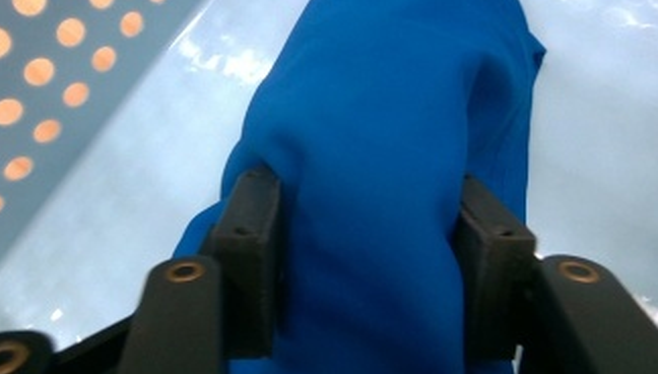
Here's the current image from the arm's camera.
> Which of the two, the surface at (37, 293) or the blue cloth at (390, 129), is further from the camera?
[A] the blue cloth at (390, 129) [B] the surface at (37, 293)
[B] the surface at (37, 293)
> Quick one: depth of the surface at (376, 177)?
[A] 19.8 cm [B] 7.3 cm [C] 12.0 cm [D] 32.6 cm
[B] 7.3 cm
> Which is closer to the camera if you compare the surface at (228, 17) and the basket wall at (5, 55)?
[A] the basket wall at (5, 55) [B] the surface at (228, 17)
[A] the basket wall at (5, 55)
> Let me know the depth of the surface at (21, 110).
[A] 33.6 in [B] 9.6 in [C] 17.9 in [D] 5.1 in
[D] 5.1 in
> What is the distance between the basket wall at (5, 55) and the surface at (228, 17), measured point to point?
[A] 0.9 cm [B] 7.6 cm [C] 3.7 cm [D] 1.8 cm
[B] 7.6 cm
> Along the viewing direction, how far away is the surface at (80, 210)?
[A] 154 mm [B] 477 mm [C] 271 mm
[A] 154 mm
